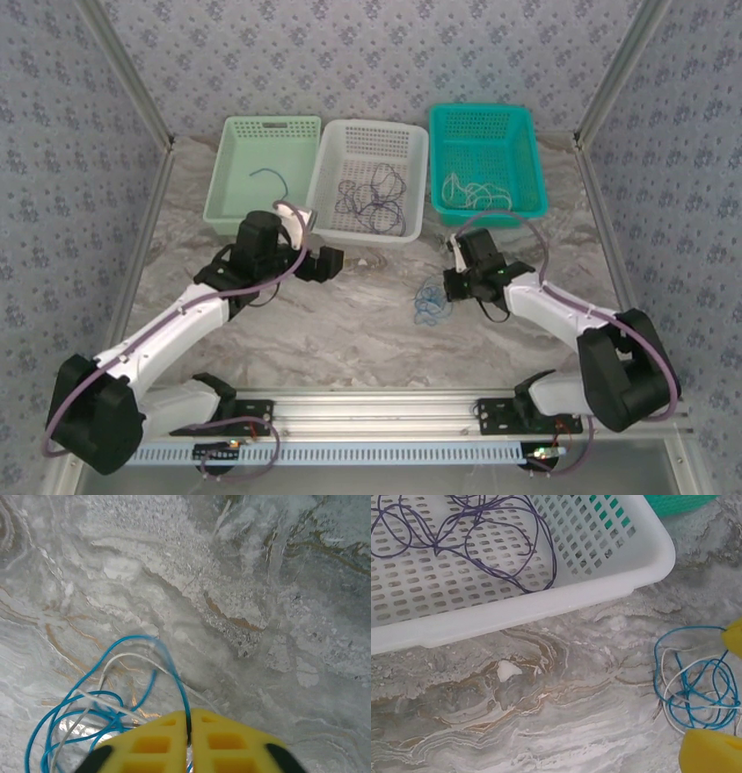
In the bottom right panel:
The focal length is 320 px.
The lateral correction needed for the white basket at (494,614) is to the left.
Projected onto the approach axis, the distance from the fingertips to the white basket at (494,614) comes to 3.6 inches.
